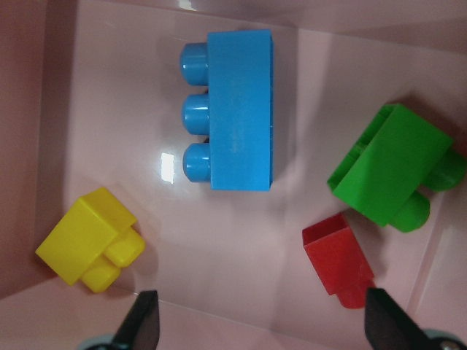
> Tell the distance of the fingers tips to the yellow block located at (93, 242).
142 mm
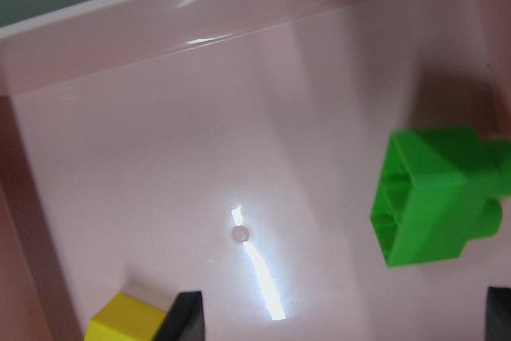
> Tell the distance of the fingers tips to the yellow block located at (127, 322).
169 mm
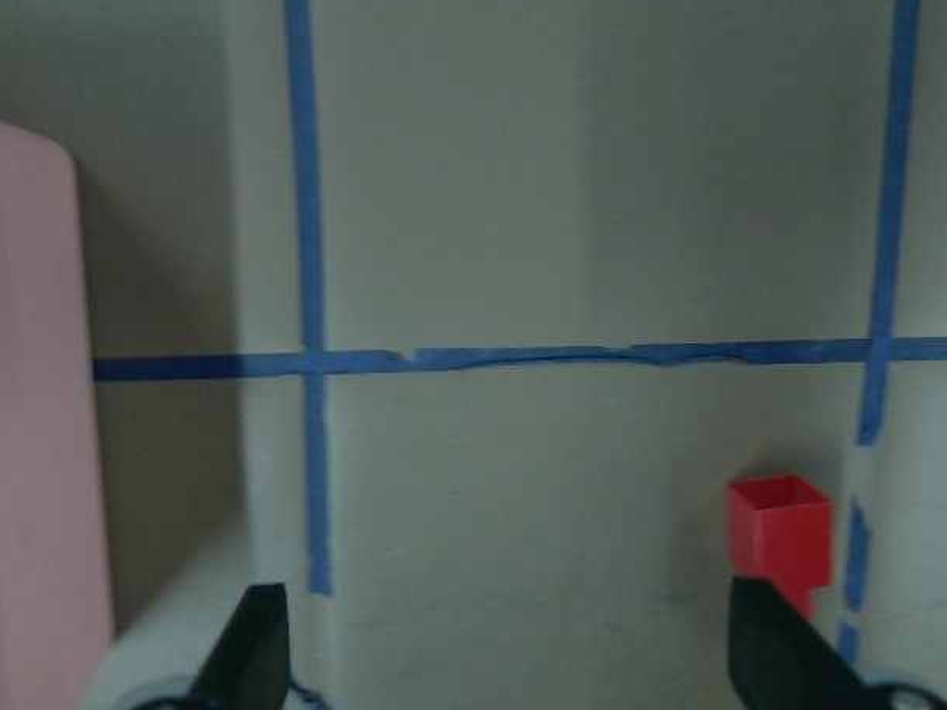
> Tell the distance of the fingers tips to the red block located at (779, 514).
168 mm
